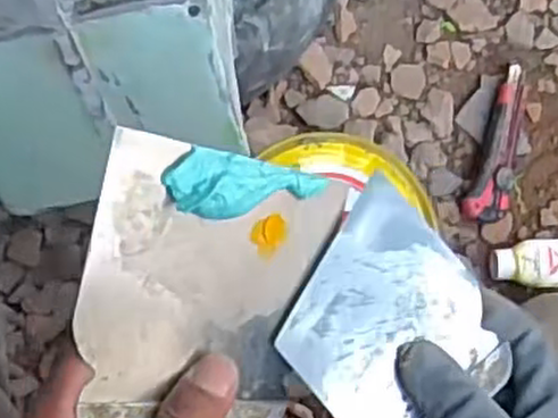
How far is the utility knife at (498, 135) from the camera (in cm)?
75.3
